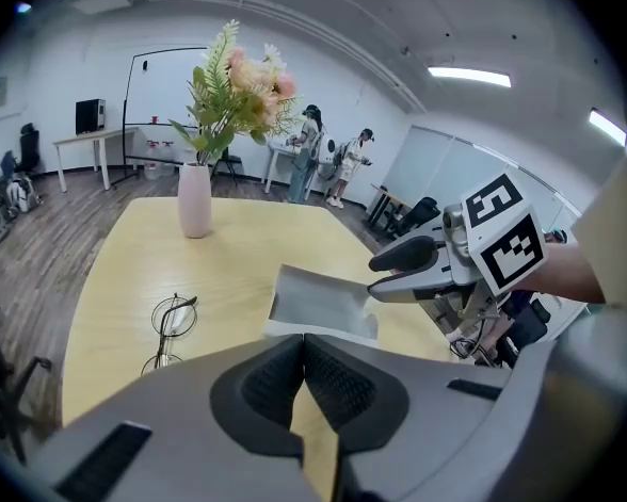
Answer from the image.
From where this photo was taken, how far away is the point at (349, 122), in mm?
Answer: It's roughly 2908 mm from the lens.
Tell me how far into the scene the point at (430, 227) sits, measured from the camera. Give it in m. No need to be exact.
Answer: Looks like 0.20 m.
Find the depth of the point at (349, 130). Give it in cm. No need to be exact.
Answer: Estimated at 303 cm.
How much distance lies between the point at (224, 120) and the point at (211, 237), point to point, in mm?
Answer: Best guess: 203 mm.
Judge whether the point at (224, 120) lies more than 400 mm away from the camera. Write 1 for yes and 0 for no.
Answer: 0
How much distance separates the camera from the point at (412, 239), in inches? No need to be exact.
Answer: Maybe 8 in.
